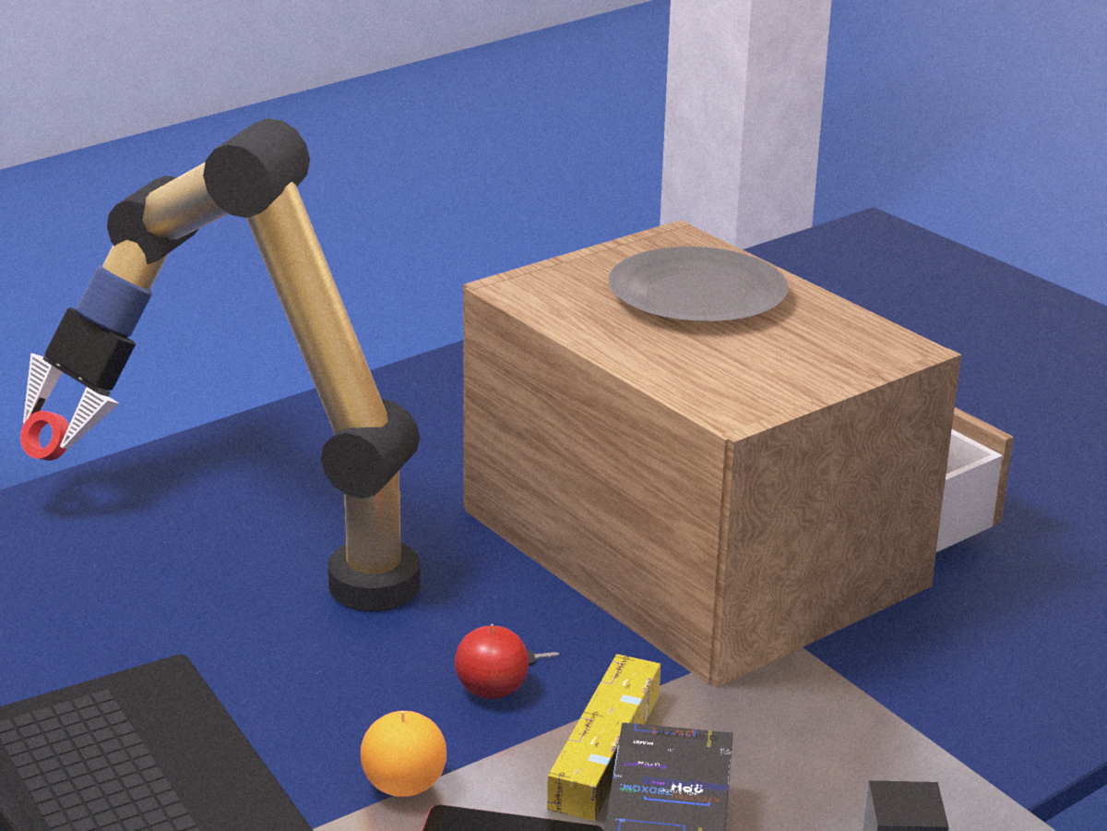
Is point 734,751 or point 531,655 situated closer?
point 734,751

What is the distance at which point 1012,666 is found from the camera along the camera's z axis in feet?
6.528

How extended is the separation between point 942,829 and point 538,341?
2.093ft

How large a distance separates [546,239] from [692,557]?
2.714 metres

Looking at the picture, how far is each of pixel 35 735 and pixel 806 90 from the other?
8.854 feet

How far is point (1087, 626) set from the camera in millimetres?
2054

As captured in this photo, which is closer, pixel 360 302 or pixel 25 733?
pixel 25 733

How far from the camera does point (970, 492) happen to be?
2139mm

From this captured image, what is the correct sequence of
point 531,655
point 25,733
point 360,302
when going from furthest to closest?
point 360,302, point 531,655, point 25,733

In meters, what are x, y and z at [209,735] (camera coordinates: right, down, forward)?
(-0.315, 0.293, 1.847)

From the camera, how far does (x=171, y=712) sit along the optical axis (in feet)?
6.156

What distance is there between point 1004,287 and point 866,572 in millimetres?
884

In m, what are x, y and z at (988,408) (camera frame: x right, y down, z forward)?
(0.534, -0.008, 2.470)

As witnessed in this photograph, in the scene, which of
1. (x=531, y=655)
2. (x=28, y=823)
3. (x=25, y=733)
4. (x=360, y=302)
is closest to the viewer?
(x=28, y=823)

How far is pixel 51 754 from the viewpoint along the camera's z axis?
1.816m

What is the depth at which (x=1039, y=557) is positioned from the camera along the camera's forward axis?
7.117ft

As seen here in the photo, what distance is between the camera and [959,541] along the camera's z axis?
7.095 feet

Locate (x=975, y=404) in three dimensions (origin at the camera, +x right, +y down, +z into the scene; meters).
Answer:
(0.519, -0.013, 2.478)

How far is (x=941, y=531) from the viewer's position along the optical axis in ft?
6.997

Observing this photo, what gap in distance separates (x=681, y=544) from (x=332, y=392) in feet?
1.214

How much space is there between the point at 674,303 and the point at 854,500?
11.02 inches

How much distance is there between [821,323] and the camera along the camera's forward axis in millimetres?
2043

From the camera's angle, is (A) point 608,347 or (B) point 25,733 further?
(A) point 608,347
